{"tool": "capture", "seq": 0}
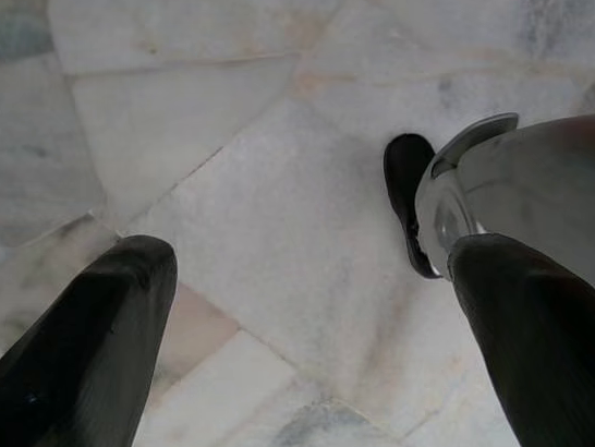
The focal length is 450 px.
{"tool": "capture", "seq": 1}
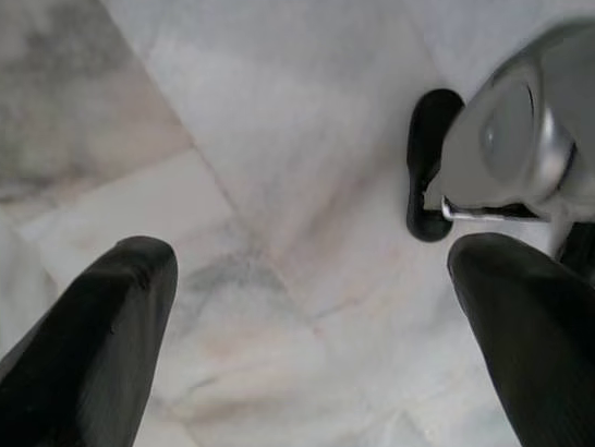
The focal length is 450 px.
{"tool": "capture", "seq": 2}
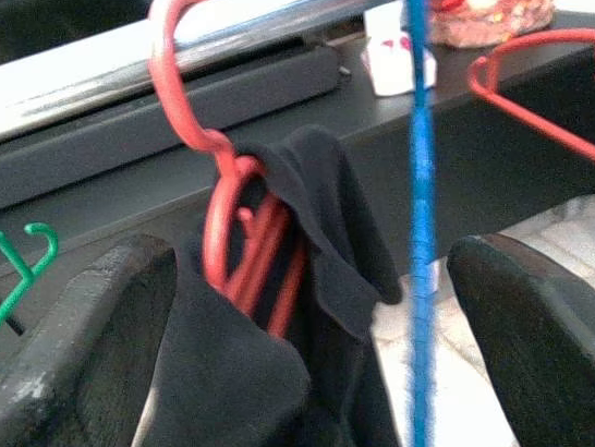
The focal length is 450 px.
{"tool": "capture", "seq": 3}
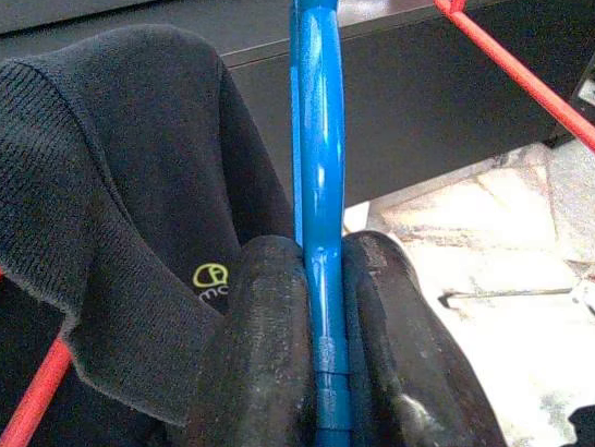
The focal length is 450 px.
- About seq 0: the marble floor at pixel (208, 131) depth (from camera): 60.6 centimetres
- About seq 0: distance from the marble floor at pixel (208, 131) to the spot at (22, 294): 40.3 centimetres
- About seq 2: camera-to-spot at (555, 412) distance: 6.8 centimetres
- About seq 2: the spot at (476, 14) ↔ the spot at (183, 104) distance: 83.6 centimetres
